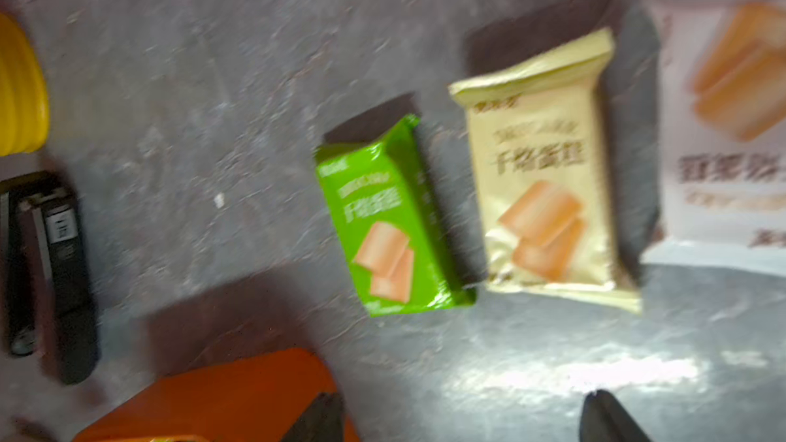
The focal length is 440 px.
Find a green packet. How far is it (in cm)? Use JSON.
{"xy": [374, 182], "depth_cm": 17.4}
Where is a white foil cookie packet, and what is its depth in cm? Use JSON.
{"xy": [758, 24], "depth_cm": 11.0}
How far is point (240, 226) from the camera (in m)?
0.239
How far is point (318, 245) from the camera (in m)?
0.217
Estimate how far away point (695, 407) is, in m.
0.153
